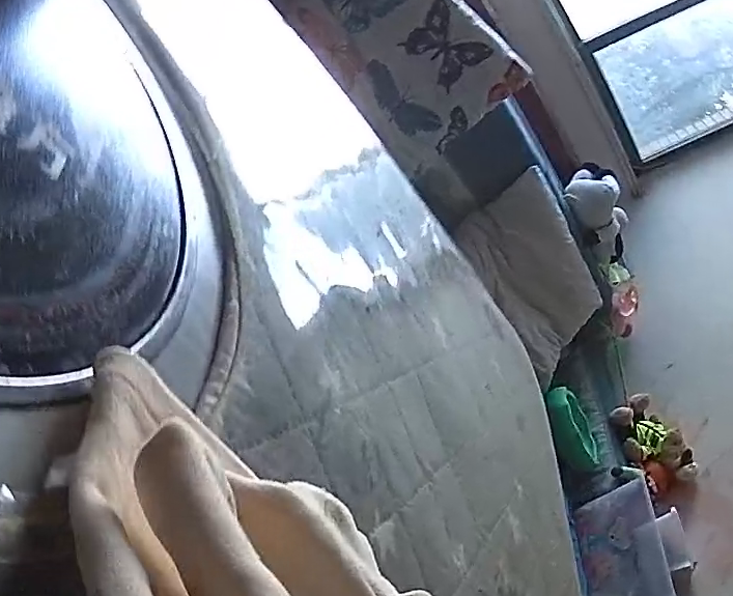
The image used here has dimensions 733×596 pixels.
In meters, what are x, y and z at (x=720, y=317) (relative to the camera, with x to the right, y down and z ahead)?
(1.336, 0.026, 2.700)

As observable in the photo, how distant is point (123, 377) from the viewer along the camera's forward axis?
20.3 centimetres

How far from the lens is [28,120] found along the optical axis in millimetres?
245

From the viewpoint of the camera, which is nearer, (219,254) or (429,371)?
(219,254)

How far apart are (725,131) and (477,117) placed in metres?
1.80

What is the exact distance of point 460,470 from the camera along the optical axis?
0.47 meters

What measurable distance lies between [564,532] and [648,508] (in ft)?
5.35

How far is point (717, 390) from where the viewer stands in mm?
2525

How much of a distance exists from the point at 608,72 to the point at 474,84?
135.1 centimetres

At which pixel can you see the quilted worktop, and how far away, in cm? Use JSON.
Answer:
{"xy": [413, 423], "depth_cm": 42.8}

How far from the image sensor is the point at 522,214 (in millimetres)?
2340

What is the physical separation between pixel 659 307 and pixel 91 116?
113.73 inches

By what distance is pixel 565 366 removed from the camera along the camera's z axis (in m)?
2.67

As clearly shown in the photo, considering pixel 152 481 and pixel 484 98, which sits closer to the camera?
pixel 152 481

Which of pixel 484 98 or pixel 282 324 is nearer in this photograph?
pixel 282 324

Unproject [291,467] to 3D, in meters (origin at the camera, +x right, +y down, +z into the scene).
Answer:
(-0.028, 0.065, 0.292)

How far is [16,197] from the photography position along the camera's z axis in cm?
22.3

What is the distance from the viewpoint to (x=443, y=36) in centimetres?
189.2
